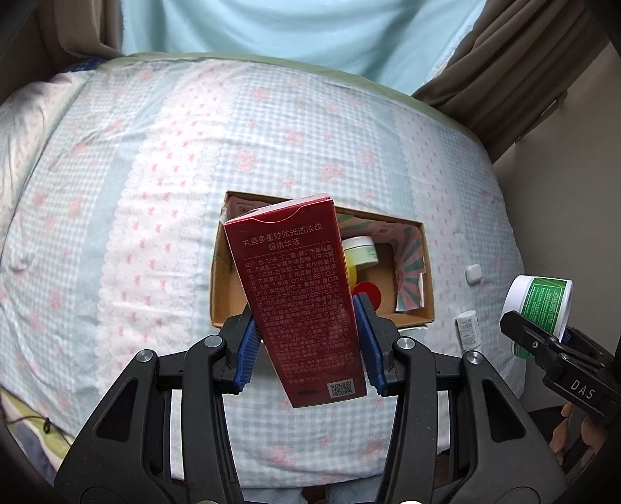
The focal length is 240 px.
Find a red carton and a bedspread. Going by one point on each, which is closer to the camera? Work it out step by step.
Red carton: at (285, 247), depth ≈ 8.4 cm
Bedspread: at (108, 251), depth ≈ 30.3 cm
Depths: 8.4 < 30.3
Closer to the camera: red carton
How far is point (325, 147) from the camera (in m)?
0.487
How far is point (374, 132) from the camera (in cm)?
55.0
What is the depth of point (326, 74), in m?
0.589
